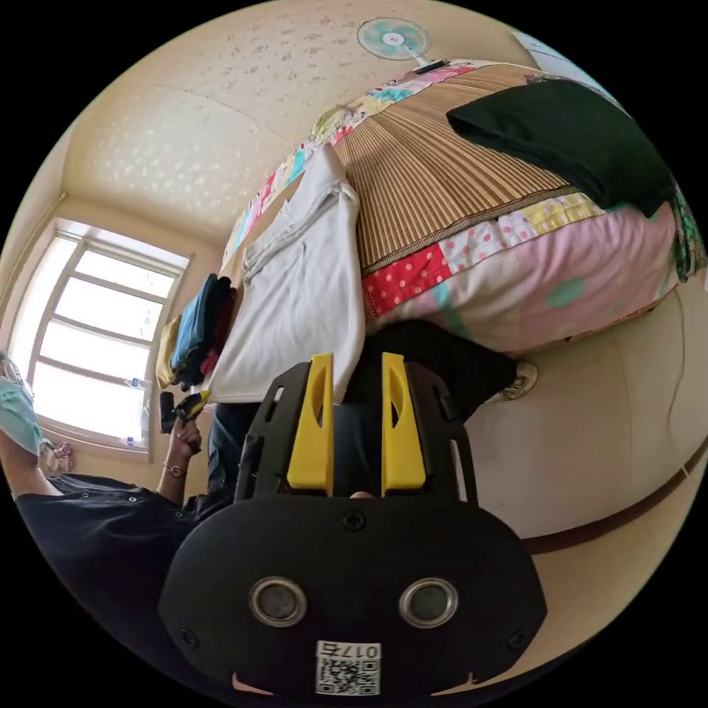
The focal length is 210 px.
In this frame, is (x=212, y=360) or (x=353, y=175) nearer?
(x=353, y=175)

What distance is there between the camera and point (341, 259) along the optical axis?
0.327 metres

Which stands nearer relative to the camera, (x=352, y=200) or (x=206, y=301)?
(x=352, y=200)

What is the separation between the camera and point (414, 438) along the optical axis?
0.072 meters

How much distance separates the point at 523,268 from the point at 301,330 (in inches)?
14.41

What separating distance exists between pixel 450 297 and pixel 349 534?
274mm

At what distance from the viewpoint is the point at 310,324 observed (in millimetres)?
365

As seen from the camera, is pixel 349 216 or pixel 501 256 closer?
pixel 501 256

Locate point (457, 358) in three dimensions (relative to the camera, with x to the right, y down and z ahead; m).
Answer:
(0.155, -0.003, 0.284)

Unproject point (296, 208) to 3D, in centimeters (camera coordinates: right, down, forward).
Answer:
(-16.0, -43.2, 48.2)

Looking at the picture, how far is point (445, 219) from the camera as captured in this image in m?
0.230

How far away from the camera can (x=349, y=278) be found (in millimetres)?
300

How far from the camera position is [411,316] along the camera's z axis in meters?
0.285

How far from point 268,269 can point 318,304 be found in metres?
0.336

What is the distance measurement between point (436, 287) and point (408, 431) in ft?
0.757

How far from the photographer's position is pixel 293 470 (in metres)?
0.062

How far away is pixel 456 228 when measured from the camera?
0.218 m

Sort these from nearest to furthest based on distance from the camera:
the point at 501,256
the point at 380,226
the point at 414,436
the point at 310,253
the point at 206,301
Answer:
the point at 414,436
the point at 501,256
the point at 380,226
the point at 310,253
the point at 206,301

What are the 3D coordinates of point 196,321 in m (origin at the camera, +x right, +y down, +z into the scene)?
(-0.606, -0.154, 0.659)

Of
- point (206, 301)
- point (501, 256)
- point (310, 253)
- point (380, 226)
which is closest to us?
point (501, 256)

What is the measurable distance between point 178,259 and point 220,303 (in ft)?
5.604

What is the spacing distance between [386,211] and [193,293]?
2212mm

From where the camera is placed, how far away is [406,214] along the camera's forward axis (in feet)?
0.894
